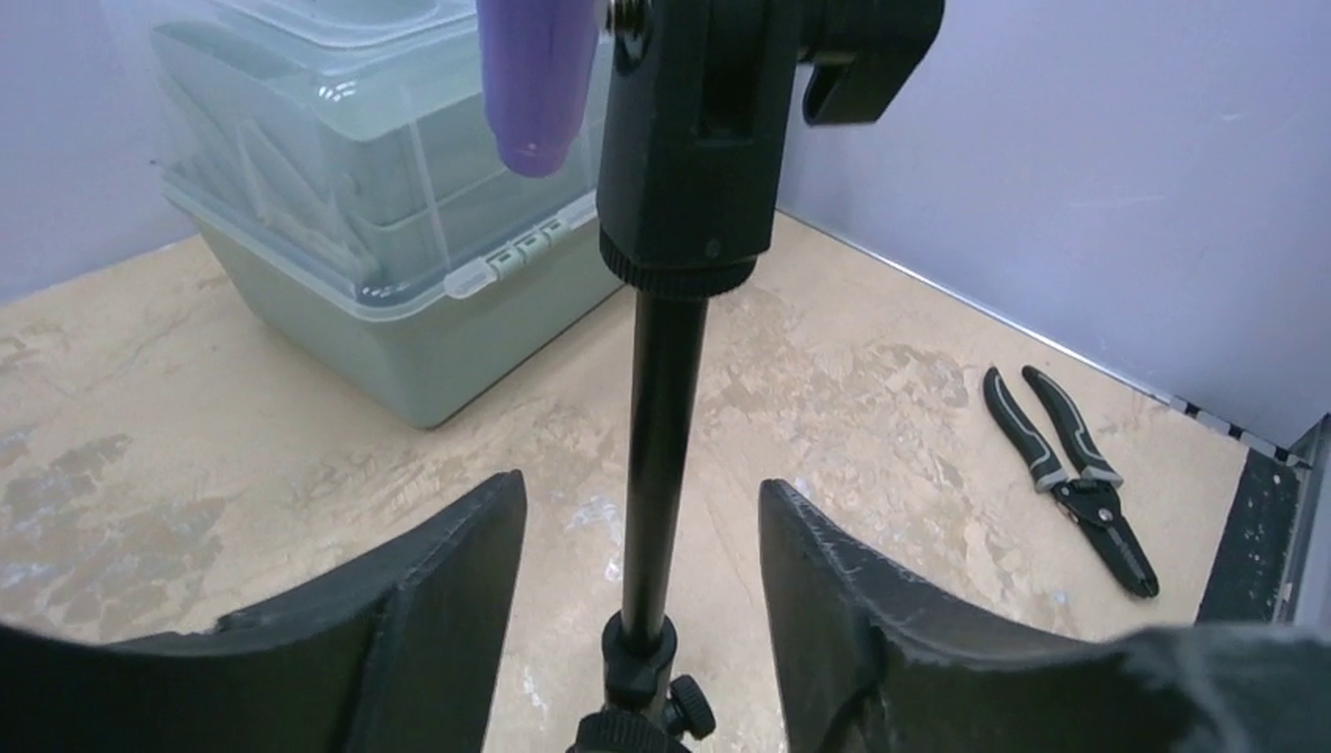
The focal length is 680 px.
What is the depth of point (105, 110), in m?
0.463
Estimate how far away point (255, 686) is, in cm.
5.2
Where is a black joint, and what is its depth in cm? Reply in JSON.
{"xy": [634, 673], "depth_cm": 16.6}
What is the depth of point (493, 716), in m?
0.306
